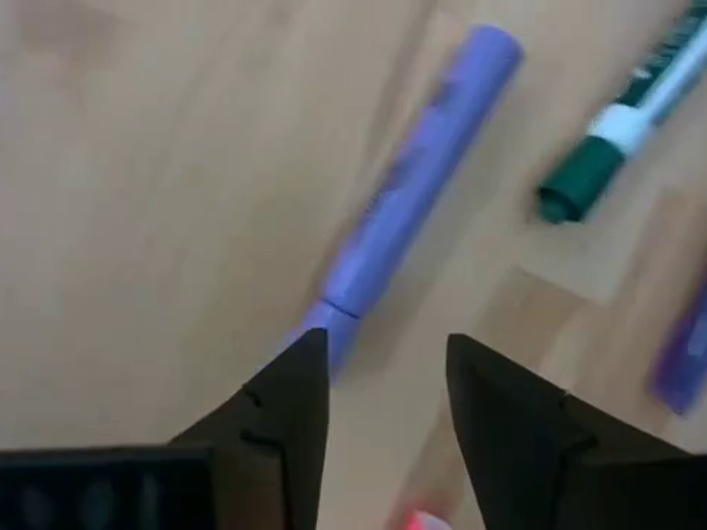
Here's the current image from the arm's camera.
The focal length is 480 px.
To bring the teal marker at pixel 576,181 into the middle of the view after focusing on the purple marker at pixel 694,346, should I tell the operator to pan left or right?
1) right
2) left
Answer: 2) left
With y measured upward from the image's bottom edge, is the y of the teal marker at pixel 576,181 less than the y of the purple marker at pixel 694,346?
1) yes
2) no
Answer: 2) no
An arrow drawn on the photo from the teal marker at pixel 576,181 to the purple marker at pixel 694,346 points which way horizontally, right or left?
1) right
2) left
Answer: 1) right
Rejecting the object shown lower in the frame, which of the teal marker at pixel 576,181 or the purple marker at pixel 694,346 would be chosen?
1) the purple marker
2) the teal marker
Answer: 2) the teal marker
